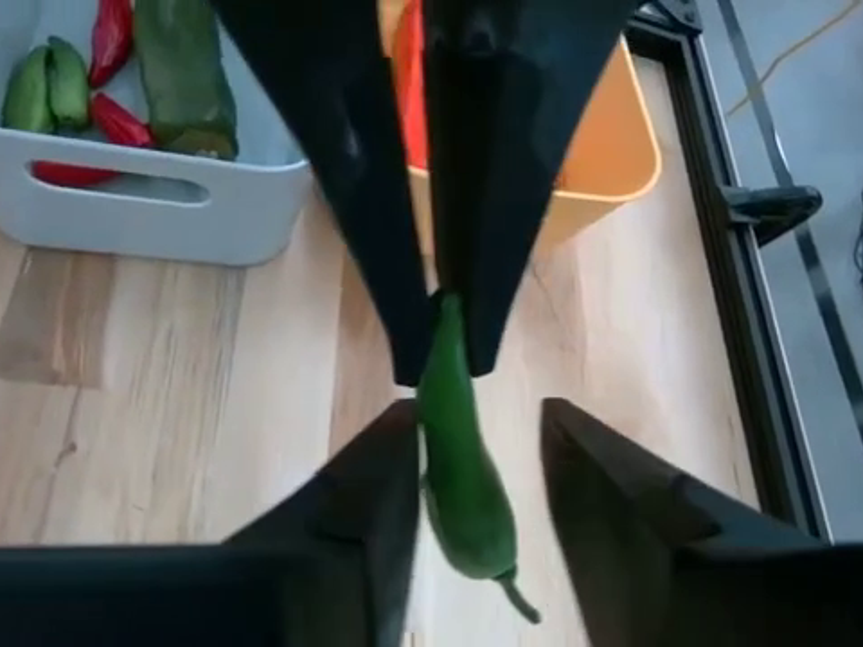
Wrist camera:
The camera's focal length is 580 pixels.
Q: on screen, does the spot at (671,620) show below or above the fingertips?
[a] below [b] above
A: [a]
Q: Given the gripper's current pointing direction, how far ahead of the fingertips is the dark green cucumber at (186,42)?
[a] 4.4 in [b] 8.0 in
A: [b]
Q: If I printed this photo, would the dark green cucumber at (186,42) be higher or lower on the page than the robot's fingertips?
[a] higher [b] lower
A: [a]
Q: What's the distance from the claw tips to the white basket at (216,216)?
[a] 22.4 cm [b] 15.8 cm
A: [b]
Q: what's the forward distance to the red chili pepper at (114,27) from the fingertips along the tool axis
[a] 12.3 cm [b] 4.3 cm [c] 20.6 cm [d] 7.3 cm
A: [c]
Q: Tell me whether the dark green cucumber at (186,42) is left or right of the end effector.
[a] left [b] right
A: [a]
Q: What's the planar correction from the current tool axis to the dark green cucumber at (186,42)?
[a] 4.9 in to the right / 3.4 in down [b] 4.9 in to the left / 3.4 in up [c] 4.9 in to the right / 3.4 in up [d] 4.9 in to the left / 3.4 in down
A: [b]
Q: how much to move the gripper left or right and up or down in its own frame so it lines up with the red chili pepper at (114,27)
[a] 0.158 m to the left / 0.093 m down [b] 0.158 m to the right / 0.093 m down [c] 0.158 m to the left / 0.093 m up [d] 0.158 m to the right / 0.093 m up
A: [c]
